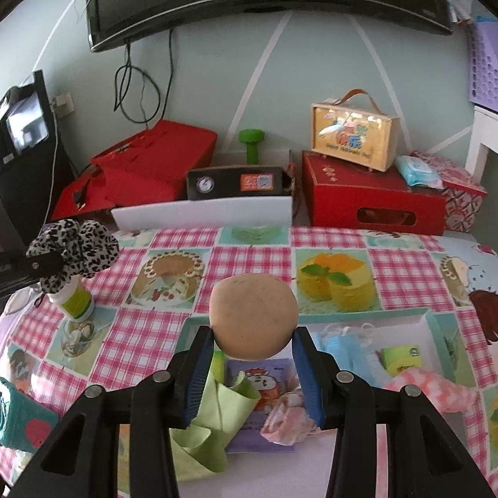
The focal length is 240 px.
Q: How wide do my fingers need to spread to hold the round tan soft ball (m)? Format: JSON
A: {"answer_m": 0.04}
